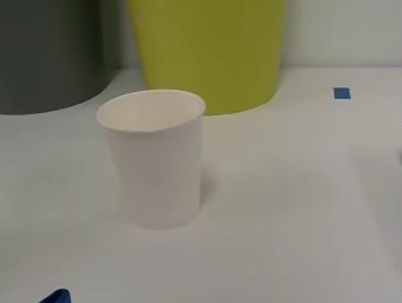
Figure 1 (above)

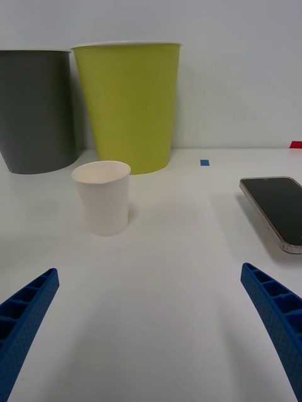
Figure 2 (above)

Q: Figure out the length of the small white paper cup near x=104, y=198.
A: about 3.9 inches
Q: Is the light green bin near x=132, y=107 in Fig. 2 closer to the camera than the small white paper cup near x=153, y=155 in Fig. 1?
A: no
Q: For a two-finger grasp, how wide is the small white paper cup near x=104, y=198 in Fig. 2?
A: about 2.3 inches
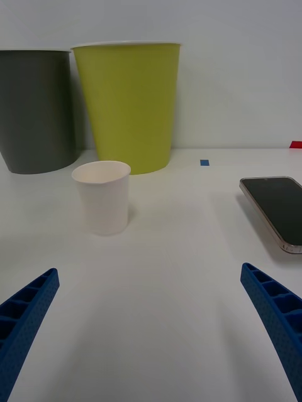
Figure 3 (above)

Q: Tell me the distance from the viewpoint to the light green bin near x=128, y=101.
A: about 16.8 inches
